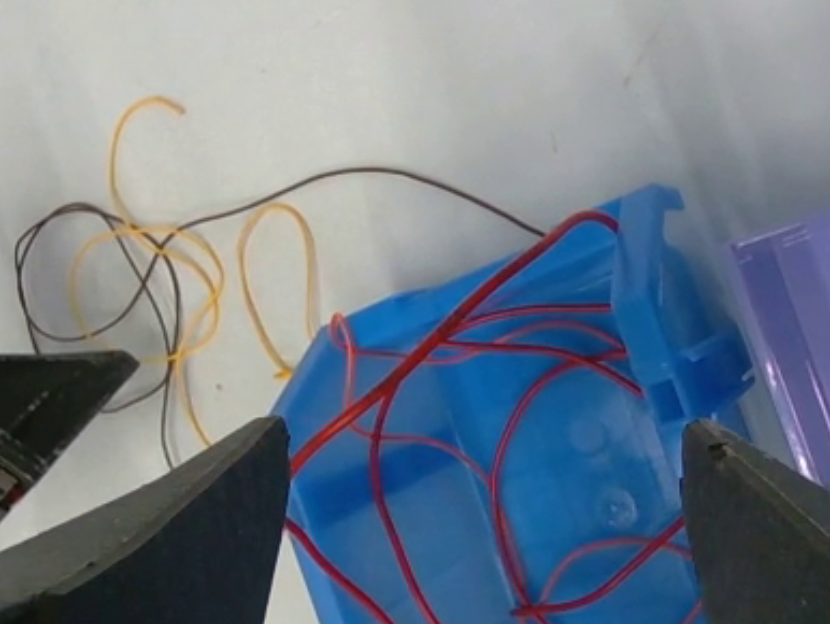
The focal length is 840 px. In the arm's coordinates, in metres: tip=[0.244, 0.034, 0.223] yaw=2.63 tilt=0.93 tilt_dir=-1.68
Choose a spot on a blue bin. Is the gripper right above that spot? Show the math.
Blue bin: pixel (592, 470)
Where the gripper would land: (645, 376)
Gap right in the image ≈ -0.058 m
Gap up in the image ≈ -0.054 m
Image right, in the arm's axes = (cos(yaw), sin(yaw)) = (cos(2.63), sin(2.63)) = (-0.872, 0.490)
Image up, in the arm's axes = (-sin(yaw), cos(yaw)) = (-0.490, -0.872)
Move = gap right × image right + gap up × image up = -0.058 × (-0.872, 0.490) + (-0.054) × (-0.490, -0.872) = (0.077, 0.019) m
Goal = tip + move = (0.244, 0.034) + (0.077, 0.019) = (0.321, 0.053) m
Distance to move = √(0.077² + 0.019²) = 0.079 m
Lined up (within 0.02 m)? 0.079 ≥ 0.02, so no
